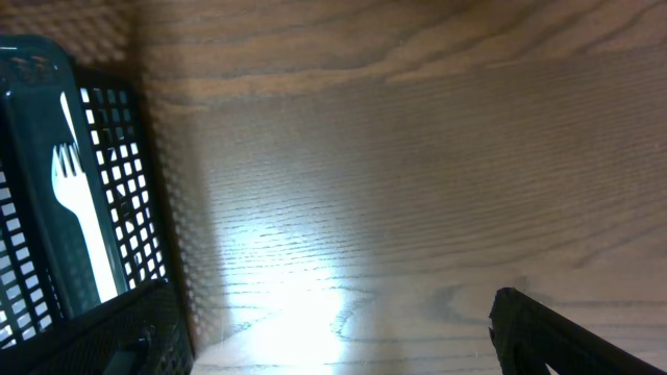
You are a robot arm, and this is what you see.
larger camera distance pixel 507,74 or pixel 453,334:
Pixel 453,334
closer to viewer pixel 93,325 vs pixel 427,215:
Pixel 93,325
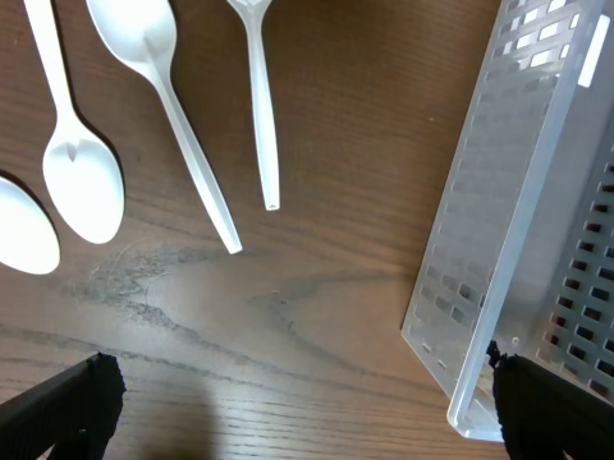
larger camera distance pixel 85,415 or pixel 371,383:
Pixel 371,383
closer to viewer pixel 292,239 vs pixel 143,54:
Pixel 143,54
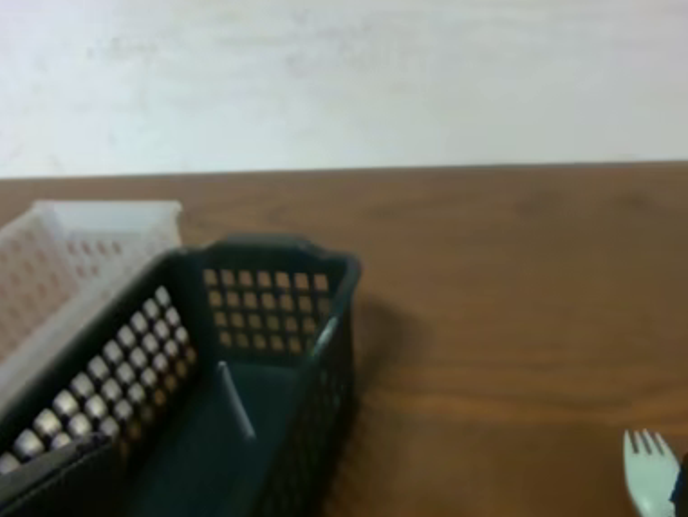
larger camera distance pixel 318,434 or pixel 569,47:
Pixel 569,47
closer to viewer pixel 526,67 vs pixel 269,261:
Pixel 269,261
